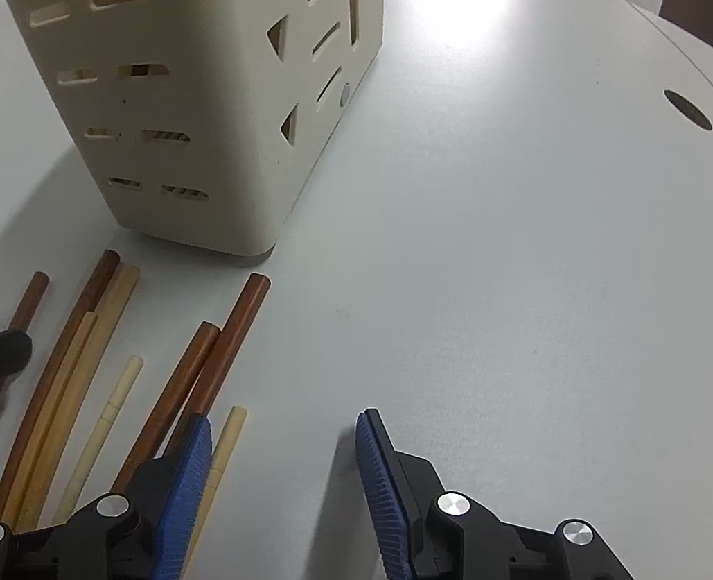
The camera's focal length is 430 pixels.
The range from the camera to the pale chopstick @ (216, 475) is 4.5 in.
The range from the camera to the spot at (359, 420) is 4.6 in.
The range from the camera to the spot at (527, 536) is 3.0 in.
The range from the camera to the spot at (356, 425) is 4.6 in.
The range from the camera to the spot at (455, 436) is 4.8 in.
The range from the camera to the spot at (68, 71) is 3.6 in.
